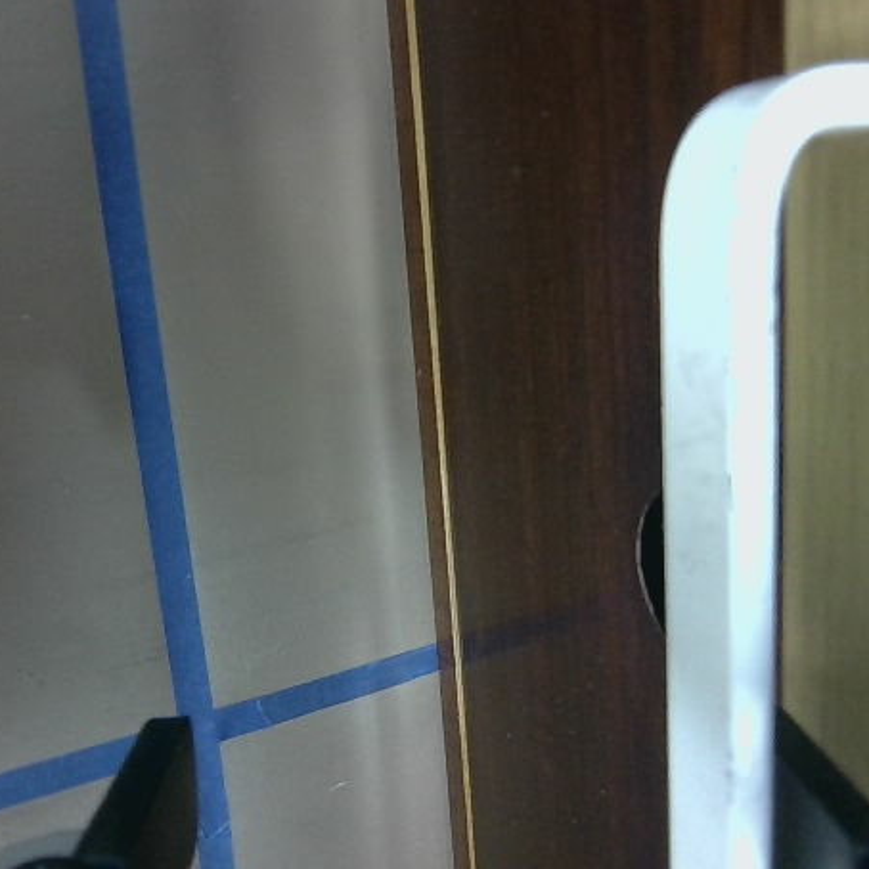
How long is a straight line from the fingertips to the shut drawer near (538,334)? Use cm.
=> 9.1 cm
